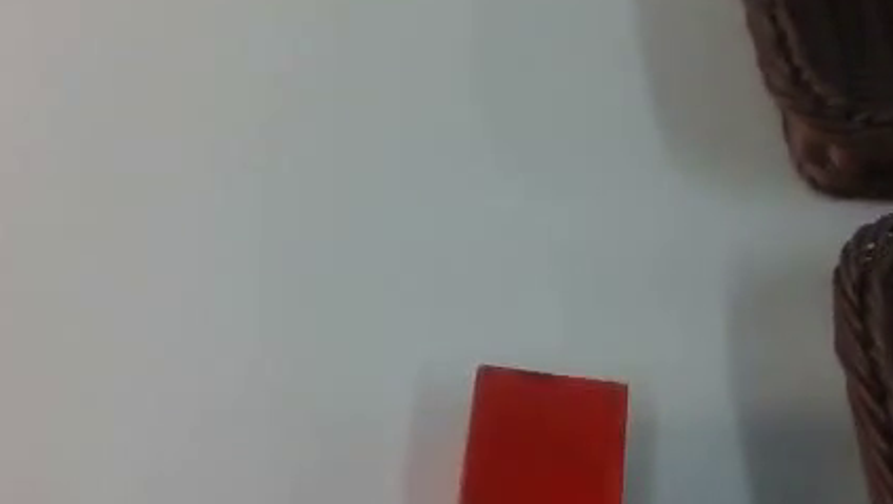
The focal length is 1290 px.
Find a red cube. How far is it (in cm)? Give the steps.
Location: (542, 473)
Opposite edges: (463, 463), (624, 483)
Size in pixels = √((624 - 463)² + (483 - 463)²) = 162 px
True size ≈ 4.9 cm
Depth = focal length · true size / size in pixels = 1290 · 4.9 / 162 = 39.0 cm
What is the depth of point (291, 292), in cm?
46.4
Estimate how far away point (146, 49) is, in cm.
50.9
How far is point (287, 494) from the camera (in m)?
0.43
